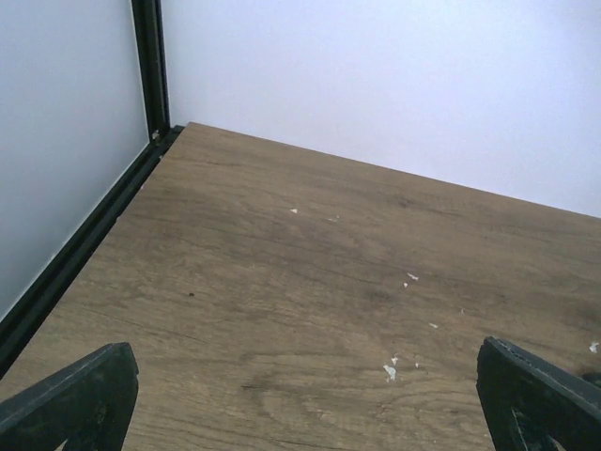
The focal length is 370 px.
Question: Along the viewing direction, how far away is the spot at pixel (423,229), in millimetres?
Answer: 549

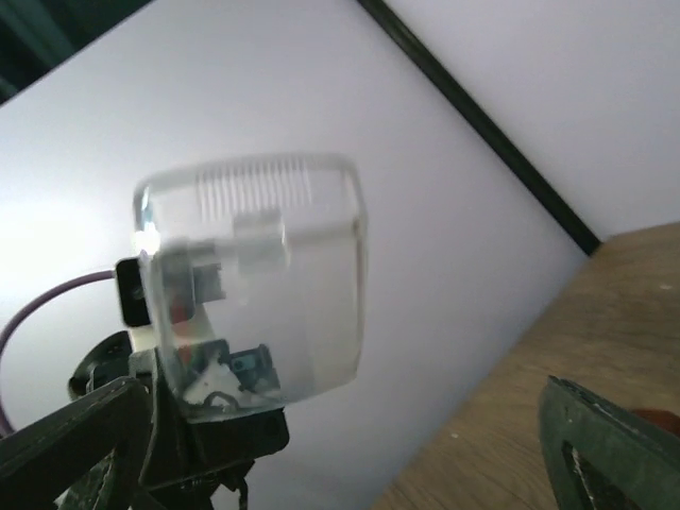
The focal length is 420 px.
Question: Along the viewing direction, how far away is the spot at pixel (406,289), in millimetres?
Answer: 798

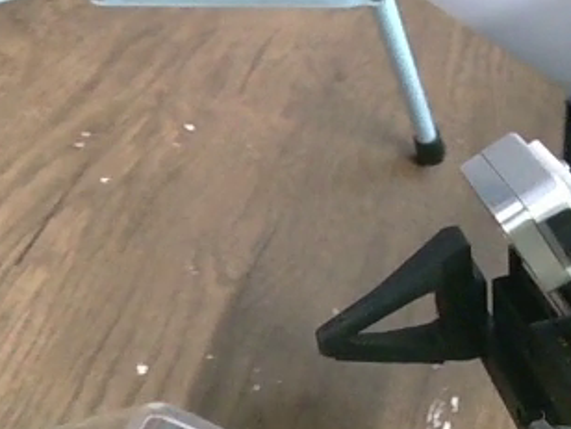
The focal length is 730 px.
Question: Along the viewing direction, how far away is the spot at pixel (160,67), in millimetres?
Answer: 445

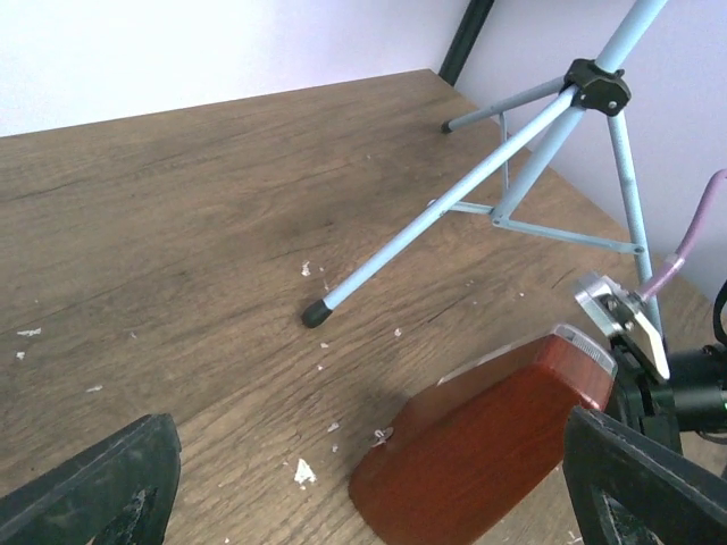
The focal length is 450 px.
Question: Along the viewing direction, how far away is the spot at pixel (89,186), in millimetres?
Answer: 441

